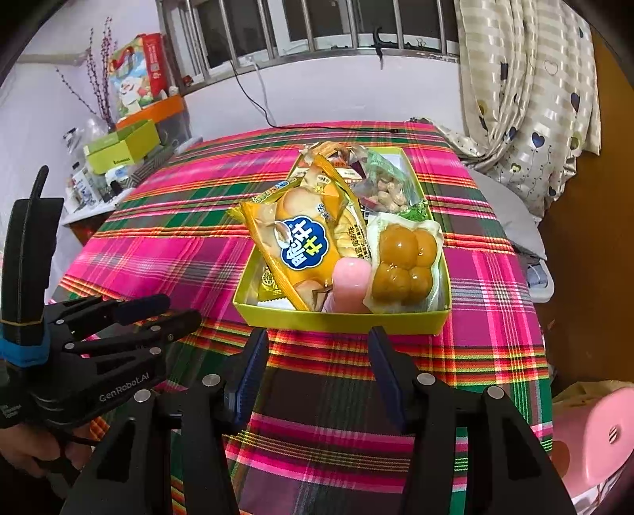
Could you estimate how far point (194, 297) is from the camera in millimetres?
221

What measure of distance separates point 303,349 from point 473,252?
7.36 inches

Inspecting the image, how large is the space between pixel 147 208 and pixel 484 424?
1.810ft

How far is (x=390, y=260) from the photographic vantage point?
5.83 inches

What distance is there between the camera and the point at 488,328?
0.155m

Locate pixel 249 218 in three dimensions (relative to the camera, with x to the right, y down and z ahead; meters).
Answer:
(-0.051, -0.038, 0.178)

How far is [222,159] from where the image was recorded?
1.597 feet

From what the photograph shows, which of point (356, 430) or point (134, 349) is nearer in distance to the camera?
point (134, 349)

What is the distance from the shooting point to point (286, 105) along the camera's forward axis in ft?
2.289

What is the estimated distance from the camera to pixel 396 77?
55.2cm

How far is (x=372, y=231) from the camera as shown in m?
0.151

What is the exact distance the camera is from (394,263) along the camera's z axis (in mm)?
148

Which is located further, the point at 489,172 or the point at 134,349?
the point at 489,172

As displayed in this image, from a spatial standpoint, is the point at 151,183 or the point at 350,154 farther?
the point at 151,183

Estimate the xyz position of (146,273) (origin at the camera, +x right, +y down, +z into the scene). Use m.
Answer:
(-0.218, 0.005, 0.259)

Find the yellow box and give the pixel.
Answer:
(341, 320)

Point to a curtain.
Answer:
[527, 99]

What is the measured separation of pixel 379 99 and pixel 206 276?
29.19 inches

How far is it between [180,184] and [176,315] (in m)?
0.395
